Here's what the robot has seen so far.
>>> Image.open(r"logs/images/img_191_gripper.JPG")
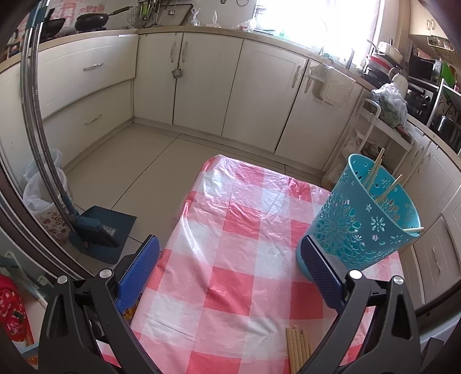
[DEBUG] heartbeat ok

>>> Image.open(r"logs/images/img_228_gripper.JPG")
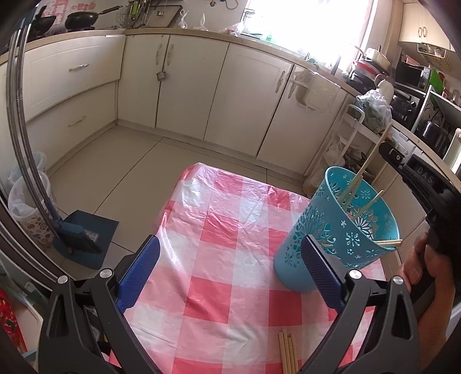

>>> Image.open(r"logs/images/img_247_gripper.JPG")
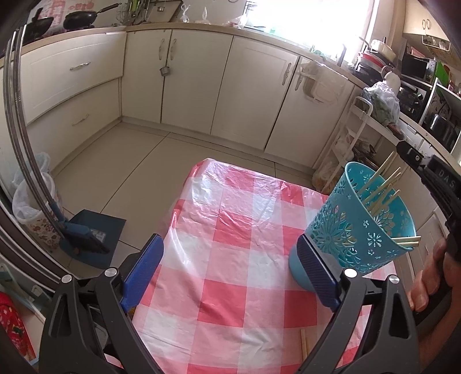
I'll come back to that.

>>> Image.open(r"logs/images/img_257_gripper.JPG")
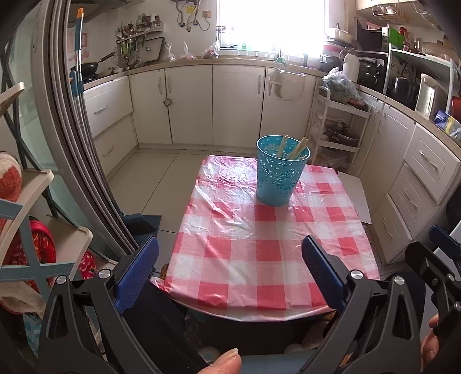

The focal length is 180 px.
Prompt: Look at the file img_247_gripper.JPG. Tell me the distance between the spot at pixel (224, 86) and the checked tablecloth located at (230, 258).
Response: about 96.0cm

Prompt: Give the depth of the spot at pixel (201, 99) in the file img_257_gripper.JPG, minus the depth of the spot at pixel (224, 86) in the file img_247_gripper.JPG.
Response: 30.0cm

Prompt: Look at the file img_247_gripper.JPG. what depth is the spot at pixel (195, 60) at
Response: about 81.3cm

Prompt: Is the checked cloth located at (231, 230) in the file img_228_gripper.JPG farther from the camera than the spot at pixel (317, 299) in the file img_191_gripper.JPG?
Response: yes

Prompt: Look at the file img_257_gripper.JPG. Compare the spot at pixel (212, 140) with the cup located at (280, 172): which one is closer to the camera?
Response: the cup located at (280, 172)

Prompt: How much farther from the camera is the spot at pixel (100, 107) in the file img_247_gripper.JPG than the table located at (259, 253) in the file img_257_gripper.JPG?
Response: 48.8cm

